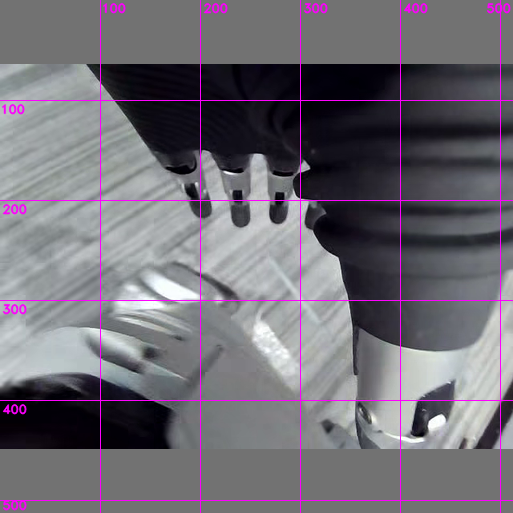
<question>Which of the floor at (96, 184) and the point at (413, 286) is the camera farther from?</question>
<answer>the floor at (96, 184)</answer>
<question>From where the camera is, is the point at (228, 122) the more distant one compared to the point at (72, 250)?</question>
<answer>nope</answer>
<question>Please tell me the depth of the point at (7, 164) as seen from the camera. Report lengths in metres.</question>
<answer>0.453m</answer>
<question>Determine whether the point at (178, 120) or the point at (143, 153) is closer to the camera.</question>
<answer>the point at (178, 120)</answer>
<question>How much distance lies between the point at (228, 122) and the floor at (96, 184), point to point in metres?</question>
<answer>0.569m</answer>
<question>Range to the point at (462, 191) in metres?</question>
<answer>0.041m</answer>
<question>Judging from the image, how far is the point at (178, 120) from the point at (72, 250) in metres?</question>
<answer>0.551m</answer>
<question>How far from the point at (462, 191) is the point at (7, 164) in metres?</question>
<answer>0.689m</answer>
